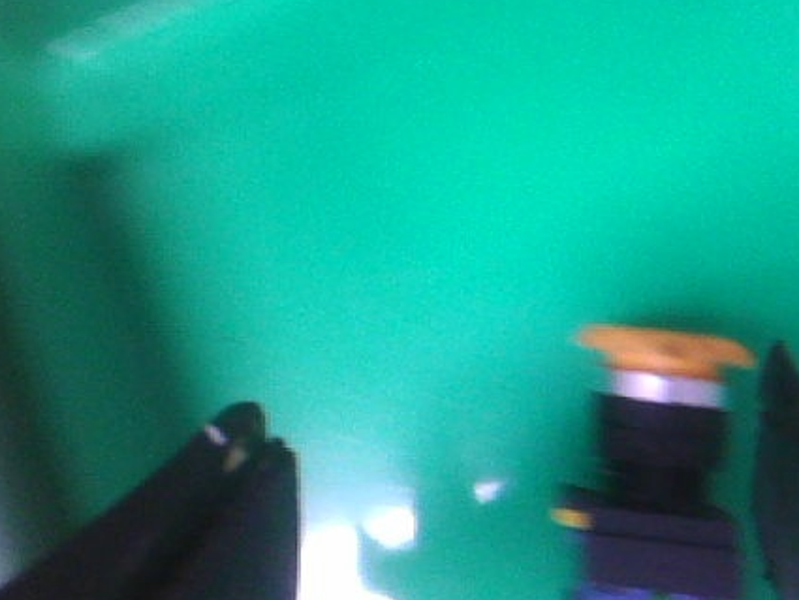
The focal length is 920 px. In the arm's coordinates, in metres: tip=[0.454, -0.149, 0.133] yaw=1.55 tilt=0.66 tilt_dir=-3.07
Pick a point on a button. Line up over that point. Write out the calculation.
Button: pixel (658, 486)
Going straight down, the gripper lands at: (554, 480)
Error right in the image: about 0.022 m
Error up in the image: about -0.003 m
Image right, in the arm's axes = (cos(yaw), sin(yaw)) = (cos(1.55), sin(1.55)) = (0.021, 1.000)
Image up, in the arm's axes = (-sin(yaw), cos(yaw)) = (-1.000, 0.021)
Move = error right * image right + error up * image up = 0.022 * (0.021, 1.000) + (-0.003) * (-1.000, 0.021) = (0.003, 0.022) m
Goal = tip + move = (0.454, -0.149) + (0.003, 0.022) = (0.457, -0.127) m
Length of the move = sqrt(0.003^2 + 0.022^2) = 0.022 m
Lined up to begin with (within 0.02 m)? 0.022 >= 0.02, so no
